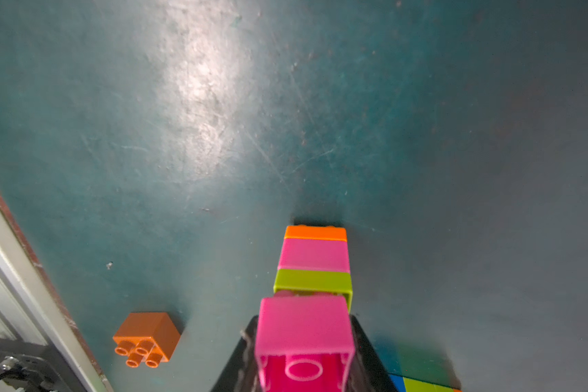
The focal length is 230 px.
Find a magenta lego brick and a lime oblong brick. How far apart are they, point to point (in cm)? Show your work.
Magenta lego brick: at (304, 253), depth ≈ 10.7 cm
Lime oblong brick: at (304, 282), depth ≈ 9.3 cm
Offset in the image plane ≈ 0.8 cm
Depth offset = 10.7 - 9.3 = 1.4 cm
Straight-line distance = sqrt(offset in the image plane^2 + depth offset^2) = sqrt(0.8^2 + 1.4^2) = 1.6 cm
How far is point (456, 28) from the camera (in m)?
0.084
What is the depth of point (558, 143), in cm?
10.0
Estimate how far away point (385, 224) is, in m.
0.127
